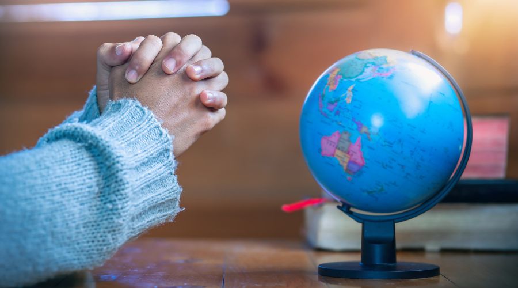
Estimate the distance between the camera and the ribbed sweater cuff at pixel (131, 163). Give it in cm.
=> The ribbed sweater cuff at pixel (131, 163) has a depth from the camera of 65.7 centimetres.
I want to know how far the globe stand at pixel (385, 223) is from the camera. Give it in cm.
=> Seen from the camera, the globe stand at pixel (385, 223) lies at a depth of 74.6 centimetres.
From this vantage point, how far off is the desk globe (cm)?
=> The distance between the lens and the desk globe is 70.1 centimetres.
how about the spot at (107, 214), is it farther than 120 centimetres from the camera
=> no
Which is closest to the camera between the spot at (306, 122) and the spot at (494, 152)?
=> Of the spot at (306, 122) and the spot at (494, 152), nearest the camera position is the spot at (306, 122).
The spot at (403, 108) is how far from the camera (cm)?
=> The estimated depth of the spot at (403, 108) from the camera is 70.1 centimetres.
